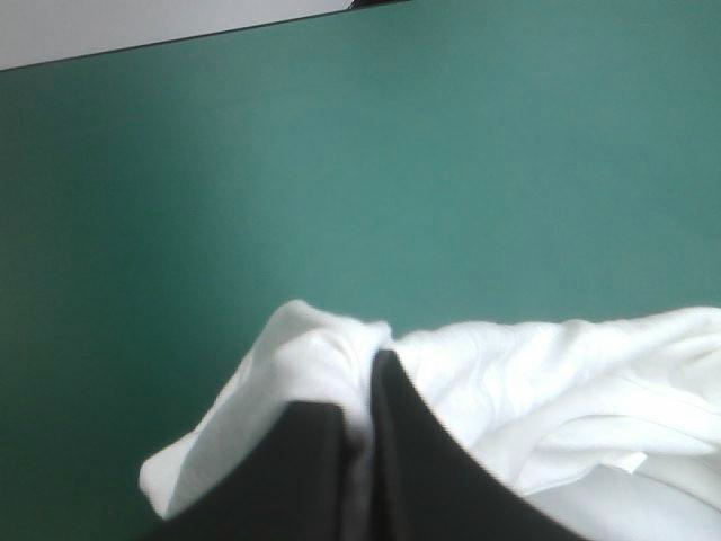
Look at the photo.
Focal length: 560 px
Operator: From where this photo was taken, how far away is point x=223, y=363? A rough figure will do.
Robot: 28 cm
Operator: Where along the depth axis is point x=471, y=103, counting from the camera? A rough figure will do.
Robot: 35 cm
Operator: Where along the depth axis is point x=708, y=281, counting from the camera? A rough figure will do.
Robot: 32 cm
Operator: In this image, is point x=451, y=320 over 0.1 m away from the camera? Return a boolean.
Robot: true
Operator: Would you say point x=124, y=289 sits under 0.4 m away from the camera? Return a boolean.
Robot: true
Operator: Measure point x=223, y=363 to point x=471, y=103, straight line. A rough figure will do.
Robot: 22 cm
